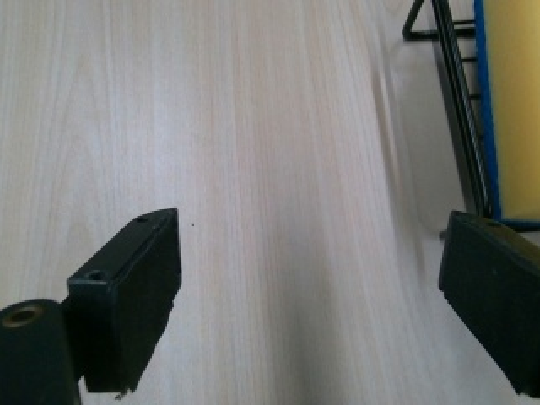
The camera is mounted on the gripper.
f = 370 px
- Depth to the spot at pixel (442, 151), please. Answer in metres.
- 0.179 metres.
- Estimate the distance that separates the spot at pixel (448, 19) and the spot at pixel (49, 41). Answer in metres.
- 0.196 metres.
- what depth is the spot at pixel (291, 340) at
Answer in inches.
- 6.4 inches.
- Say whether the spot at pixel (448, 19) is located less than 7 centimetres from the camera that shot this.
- No.
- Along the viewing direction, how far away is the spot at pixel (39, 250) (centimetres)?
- 17.2 centimetres.
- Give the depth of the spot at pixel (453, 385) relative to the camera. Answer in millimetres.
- 158 millimetres.
